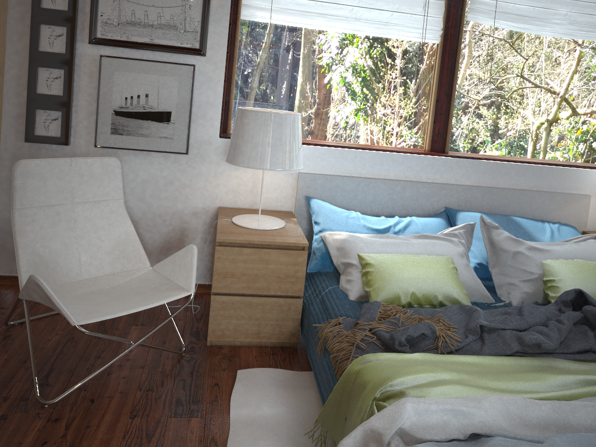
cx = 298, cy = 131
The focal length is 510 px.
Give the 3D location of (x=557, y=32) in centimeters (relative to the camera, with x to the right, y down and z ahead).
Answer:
(164, -62, 322)

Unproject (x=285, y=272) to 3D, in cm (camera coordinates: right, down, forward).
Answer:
(-6, 65, 236)

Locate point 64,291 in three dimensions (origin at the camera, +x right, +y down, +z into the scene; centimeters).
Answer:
(-98, 68, 214)

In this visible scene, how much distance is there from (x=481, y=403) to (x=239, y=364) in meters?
1.16

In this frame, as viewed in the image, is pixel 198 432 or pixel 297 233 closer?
pixel 198 432

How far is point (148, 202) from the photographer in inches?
113

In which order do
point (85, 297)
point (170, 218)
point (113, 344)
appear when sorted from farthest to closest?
1. point (170, 218)
2. point (113, 344)
3. point (85, 297)

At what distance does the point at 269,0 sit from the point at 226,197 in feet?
3.83

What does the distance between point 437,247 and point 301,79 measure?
1.24 metres

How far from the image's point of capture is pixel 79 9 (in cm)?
273

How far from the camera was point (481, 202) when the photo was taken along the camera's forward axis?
311 centimetres

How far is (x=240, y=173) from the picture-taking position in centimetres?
293

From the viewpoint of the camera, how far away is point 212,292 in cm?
234

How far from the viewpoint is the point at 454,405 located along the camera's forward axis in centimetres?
137

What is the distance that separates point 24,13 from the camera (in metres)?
2.69

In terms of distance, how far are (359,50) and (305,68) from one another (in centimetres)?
35

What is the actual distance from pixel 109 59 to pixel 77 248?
101 centimetres

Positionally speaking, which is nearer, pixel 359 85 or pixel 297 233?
pixel 297 233

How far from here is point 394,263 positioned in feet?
7.56

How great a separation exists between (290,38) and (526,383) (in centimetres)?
212

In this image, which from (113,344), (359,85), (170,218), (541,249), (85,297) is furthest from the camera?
(359,85)

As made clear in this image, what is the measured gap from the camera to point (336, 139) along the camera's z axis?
10.3 ft

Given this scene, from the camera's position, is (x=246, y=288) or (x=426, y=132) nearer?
(x=246, y=288)
